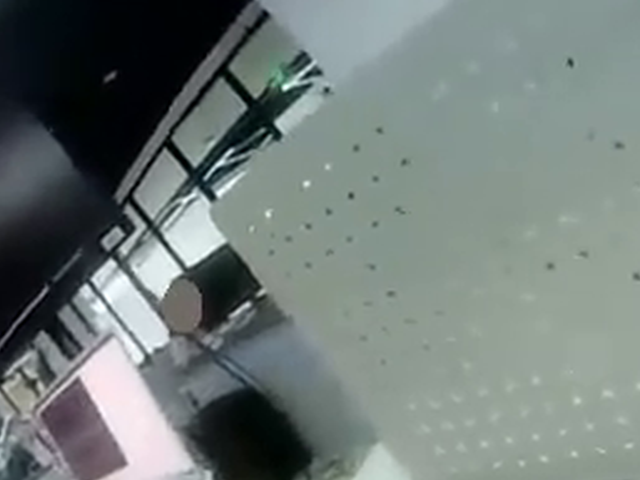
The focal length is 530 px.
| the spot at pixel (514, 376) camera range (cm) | 36.7 |
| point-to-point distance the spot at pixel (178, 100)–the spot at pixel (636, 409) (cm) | 444.9 |
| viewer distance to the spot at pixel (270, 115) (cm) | 416.5 |
